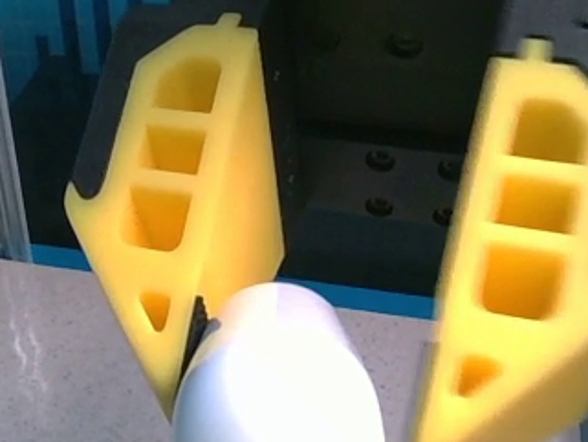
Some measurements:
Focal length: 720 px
Q1. Is the gap between the camera and point (81, 32) smaller than 40 cm? (yes/no)
A1. No.

Q2. Please report the distance between the lens and the case at (277, 424). I need it in cm. Digits only.
A2. 6.1

Q3. camera to point (495, 138) distance pls
I need it in cm. Digits only.
A3. 10.5

Q4. Need depth of point (462, 411) from the camera. I need it in cm. Digits only.
A4. 9.2

